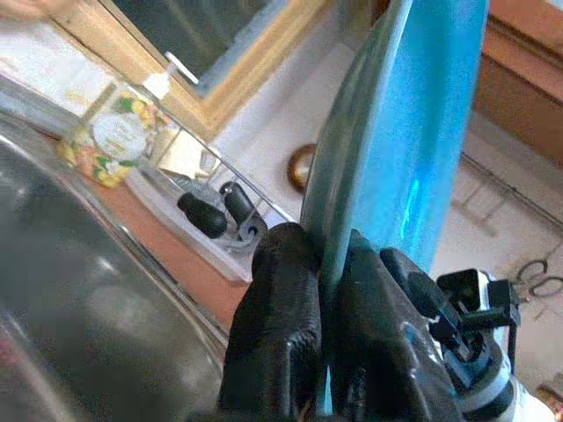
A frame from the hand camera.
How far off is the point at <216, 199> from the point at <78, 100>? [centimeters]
~33.4 cm
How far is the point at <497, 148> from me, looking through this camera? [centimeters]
~85.8 cm
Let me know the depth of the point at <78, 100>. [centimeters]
~48.9 cm
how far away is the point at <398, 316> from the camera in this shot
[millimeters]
~63 mm
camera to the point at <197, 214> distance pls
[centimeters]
~50.4 cm
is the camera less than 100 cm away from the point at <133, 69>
Yes
